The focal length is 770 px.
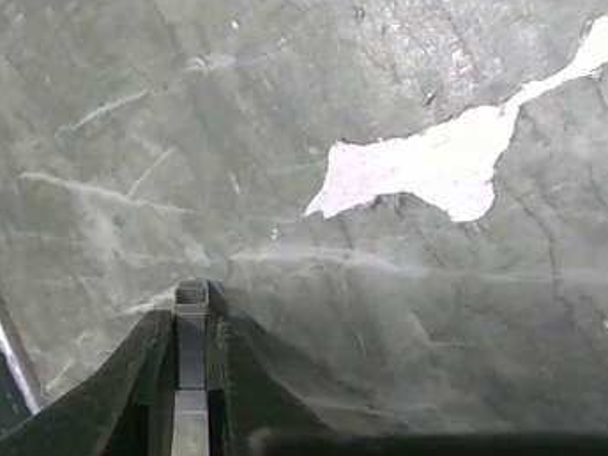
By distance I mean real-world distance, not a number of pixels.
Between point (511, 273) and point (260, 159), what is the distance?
0.157 feet

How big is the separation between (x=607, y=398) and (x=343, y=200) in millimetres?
50

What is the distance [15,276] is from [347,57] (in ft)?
0.371

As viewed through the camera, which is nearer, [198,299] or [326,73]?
[326,73]

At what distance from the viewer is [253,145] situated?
0.139 meters

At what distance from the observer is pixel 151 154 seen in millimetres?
154

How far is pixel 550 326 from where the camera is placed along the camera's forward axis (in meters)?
0.117

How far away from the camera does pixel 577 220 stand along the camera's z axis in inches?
4.37

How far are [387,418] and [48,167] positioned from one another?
9.5 cm

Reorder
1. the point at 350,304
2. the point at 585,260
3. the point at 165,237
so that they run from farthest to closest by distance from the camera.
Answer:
the point at 165,237 > the point at 350,304 > the point at 585,260

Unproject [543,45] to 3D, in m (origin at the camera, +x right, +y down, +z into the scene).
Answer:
(0.032, -0.025, 0.108)

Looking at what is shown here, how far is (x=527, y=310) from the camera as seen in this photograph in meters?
0.118

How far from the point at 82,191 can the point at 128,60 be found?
3.4 centimetres

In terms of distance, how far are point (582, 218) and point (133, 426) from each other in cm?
6.7

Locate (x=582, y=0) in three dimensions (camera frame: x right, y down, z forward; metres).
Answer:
(0.036, -0.029, 0.104)

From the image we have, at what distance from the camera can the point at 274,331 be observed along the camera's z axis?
5.78 inches

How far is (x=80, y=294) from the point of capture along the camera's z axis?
17.8cm

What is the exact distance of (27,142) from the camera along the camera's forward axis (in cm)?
17.5

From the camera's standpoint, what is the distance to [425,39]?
0.116 metres

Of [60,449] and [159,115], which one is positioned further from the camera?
[159,115]

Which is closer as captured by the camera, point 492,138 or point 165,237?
point 492,138

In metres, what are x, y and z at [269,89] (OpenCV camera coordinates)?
(-0.006, -0.024, 0.134)

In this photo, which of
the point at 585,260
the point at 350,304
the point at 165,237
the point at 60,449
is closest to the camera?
the point at 60,449
